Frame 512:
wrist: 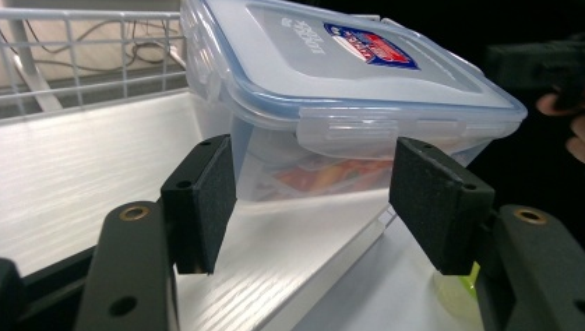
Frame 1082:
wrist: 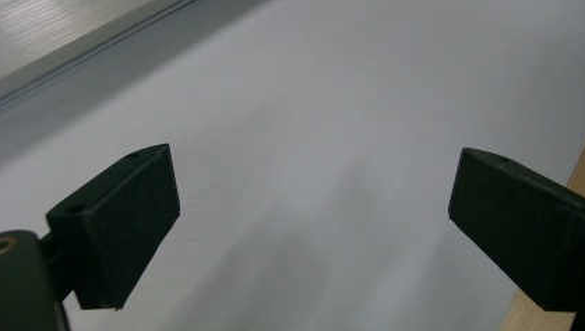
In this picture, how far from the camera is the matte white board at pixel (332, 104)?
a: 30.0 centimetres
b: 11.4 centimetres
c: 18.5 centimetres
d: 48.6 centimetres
c: 18.5 centimetres
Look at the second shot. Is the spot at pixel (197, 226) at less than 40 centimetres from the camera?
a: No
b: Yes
b: Yes
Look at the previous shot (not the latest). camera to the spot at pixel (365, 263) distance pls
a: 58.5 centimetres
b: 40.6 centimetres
b: 40.6 centimetres
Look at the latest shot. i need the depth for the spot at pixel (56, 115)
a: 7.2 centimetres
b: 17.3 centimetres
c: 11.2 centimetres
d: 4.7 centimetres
b: 17.3 centimetres
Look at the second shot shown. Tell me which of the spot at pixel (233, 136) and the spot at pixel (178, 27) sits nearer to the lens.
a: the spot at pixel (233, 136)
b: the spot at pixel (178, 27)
a: the spot at pixel (233, 136)
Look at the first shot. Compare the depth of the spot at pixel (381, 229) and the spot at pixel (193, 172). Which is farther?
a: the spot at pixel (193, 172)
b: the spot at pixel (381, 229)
b: the spot at pixel (381, 229)
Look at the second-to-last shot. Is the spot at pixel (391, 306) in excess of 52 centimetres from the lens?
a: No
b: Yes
a: No
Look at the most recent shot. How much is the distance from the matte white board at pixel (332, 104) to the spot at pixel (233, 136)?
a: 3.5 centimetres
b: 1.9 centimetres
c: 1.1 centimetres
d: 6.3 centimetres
d: 6.3 centimetres
